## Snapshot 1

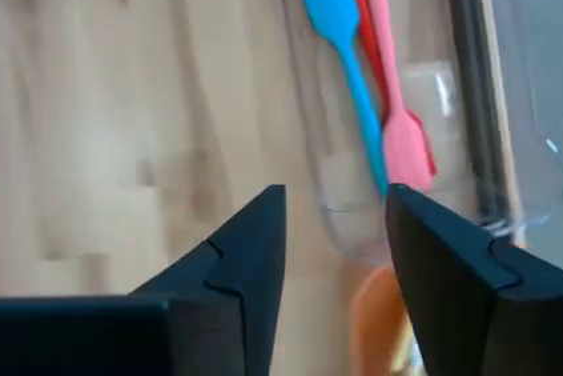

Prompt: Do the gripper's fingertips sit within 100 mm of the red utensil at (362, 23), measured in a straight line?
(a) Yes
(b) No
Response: b

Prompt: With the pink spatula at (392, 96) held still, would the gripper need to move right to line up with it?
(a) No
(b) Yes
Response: b

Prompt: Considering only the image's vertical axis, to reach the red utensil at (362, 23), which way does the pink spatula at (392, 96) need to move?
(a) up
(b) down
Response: a

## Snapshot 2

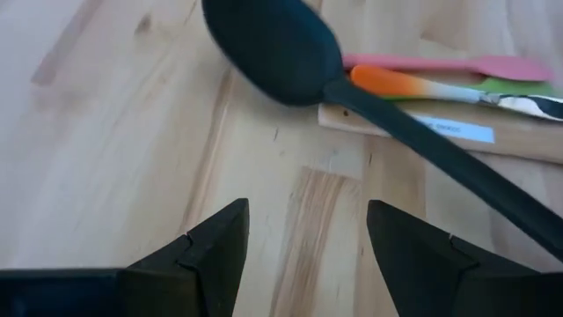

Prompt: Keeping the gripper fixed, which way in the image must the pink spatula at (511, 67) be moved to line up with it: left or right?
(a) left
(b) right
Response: a

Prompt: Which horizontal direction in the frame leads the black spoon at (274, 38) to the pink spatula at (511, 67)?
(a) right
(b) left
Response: a

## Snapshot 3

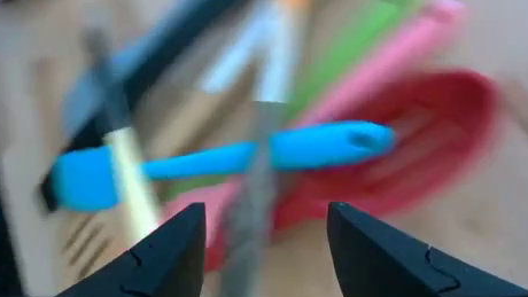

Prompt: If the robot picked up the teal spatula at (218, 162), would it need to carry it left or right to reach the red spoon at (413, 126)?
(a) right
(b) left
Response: a

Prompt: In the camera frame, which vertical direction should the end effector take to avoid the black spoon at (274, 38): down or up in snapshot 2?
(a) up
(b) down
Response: b

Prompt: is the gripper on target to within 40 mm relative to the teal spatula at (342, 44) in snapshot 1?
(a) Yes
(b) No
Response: a

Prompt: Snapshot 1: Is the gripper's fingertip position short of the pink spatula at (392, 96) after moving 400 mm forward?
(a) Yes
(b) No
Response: b

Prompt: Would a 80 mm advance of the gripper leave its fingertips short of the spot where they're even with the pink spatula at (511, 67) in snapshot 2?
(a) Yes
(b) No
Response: a

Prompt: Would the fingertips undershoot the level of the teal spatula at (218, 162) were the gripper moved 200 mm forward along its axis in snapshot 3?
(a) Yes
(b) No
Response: b

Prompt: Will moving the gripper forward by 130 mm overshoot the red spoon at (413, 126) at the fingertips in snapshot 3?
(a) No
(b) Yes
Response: b

